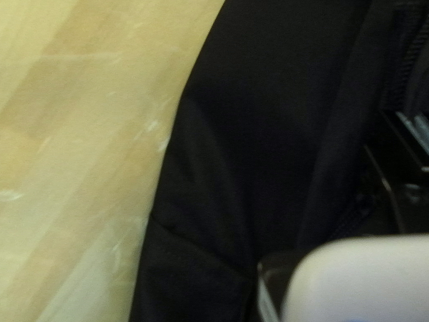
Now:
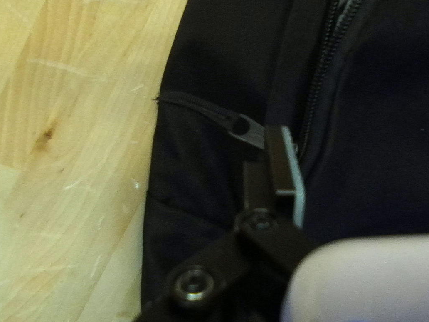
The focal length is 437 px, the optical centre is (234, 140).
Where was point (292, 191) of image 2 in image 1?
on the gripper
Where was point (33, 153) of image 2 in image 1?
out of view
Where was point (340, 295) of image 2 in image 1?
on the gripper
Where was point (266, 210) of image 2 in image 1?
on the gripper
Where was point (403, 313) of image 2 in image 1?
on the gripper
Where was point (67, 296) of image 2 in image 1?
out of view
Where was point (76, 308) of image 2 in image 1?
out of view
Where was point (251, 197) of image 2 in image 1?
on the gripper
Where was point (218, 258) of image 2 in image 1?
on the gripper
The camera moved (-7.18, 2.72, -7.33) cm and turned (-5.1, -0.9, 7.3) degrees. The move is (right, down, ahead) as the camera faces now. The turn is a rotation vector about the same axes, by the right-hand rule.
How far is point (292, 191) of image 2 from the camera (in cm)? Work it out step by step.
Match in image 1: it moves with the camera, so can't triangulate
Depth by eye ≈ 10.9 cm
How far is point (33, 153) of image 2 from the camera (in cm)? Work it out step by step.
Match in image 1: out of view, so can't triangulate
Depth by eye ≈ 27.2 cm
